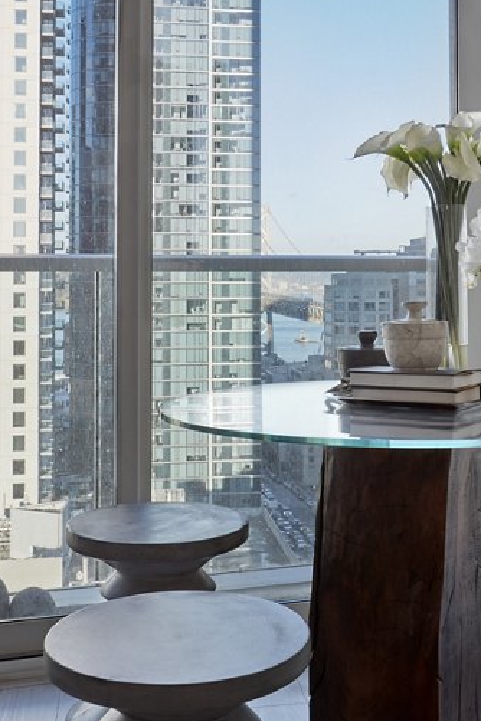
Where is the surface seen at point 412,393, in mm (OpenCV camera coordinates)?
(302, 58, 1716)

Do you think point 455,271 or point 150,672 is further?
point 455,271

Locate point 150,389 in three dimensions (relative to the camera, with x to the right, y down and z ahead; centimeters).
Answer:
(-23, 7, 253)

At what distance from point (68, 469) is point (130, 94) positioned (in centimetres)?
95

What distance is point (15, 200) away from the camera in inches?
96.3

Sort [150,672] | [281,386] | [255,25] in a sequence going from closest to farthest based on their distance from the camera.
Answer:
[150,672] < [281,386] < [255,25]

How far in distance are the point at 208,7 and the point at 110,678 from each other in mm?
1797

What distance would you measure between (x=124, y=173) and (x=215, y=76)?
36 cm

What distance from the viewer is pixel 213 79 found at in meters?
2.51

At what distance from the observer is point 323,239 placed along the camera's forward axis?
2.63 m

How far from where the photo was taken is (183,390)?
257 centimetres

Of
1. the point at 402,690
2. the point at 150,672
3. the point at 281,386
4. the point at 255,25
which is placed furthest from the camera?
the point at 255,25

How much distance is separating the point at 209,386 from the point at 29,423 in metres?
0.46

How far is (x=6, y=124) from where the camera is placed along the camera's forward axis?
95.3 inches

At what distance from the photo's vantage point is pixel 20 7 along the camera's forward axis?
241 cm

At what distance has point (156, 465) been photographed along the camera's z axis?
2.57 m

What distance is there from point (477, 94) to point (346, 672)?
1.61m

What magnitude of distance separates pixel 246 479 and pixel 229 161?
84 cm

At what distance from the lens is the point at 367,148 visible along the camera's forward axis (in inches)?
72.4

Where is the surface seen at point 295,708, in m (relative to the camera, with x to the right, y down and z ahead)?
(0.13, 0.77, 2.25)

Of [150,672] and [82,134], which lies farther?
[82,134]

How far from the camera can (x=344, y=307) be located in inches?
105
